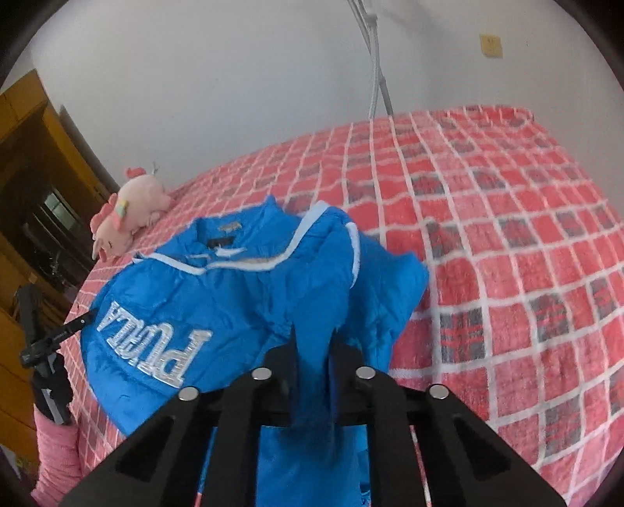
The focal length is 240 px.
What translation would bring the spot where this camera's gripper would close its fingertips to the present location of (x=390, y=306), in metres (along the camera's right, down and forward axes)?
(0.051, -0.009, 0.023)

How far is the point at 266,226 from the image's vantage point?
29.9 centimetres

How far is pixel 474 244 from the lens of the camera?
197mm

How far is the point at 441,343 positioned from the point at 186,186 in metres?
0.775

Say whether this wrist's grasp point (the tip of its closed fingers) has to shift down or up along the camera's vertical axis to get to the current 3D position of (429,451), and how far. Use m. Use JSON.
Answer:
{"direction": "down", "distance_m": 0.019}

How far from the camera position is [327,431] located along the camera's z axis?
0.092 metres

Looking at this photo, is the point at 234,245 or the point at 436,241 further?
the point at 234,245

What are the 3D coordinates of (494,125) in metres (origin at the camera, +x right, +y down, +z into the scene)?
(0.369, -0.284, 0.315)

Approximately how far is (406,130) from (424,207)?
24.3cm

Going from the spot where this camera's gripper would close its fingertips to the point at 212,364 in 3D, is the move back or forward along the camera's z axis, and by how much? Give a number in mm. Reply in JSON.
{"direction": "forward", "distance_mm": 41}

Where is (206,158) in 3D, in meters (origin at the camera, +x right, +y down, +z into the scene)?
(-0.547, -0.554, 1.066)

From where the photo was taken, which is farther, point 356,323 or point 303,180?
point 303,180

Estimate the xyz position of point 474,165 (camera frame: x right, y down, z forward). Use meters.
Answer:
(0.234, -0.145, 0.265)

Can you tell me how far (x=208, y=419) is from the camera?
2.46 inches

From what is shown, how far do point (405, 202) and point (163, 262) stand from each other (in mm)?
307

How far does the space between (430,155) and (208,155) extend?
3.604 feet

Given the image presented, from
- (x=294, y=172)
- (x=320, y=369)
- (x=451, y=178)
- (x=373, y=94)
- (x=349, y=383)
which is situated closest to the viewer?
(x=349, y=383)

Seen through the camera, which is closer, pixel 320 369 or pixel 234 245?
pixel 320 369

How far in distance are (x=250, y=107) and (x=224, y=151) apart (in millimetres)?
290

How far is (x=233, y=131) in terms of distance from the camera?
3.049ft

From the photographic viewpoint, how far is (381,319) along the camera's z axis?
14.8 centimetres

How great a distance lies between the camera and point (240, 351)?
0.172 m

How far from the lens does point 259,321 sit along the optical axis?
188mm

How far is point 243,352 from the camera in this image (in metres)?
0.171

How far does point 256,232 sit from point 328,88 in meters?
0.764

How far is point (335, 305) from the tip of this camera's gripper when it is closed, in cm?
1.8

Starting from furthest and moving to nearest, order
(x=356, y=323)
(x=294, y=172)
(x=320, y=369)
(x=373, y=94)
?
(x=373, y=94)
(x=294, y=172)
(x=356, y=323)
(x=320, y=369)
